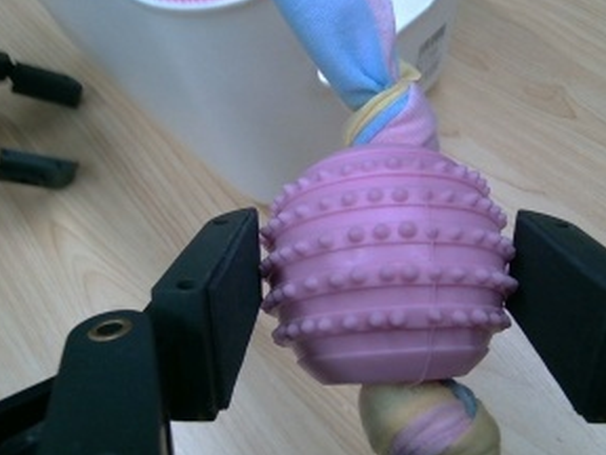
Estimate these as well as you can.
Query: Which has more distance from the camera: the pink studded ball toy at x=388, y=268 or the spot at pixel x=150, y=239?
Result: spot at pixel x=150, y=239
Query: Which has more distance from the camera: the spot at pixel x=45, y=295 or the spot at pixel x=226, y=26?
Result: spot at pixel x=45, y=295
Query: Which has more distance from the camera: the spot at pixel x=219, y=1 or the spot at pixel x=116, y=146?
Result: spot at pixel x=116, y=146
Query: Under 7 inches from the camera, the spot at pixel x=489, y=51? Reply YES or NO.
Result: NO.
